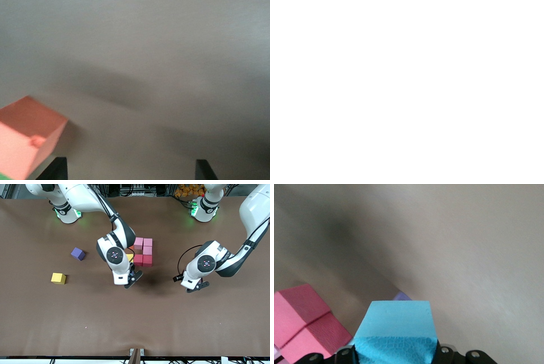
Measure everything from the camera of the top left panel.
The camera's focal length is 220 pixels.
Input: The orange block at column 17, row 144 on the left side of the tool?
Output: Yes
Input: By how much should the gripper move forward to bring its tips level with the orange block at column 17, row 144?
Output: Estimated 55 mm.
